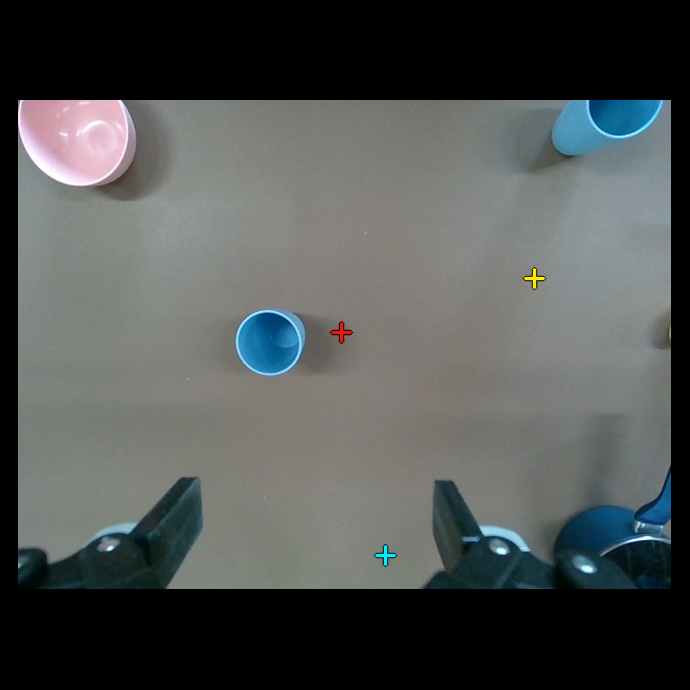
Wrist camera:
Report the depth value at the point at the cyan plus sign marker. 62.8 cm
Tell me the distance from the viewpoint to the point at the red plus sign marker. 56.8 cm
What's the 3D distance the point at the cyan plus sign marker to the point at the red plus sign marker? 36.7 cm
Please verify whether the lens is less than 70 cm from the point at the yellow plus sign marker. Yes
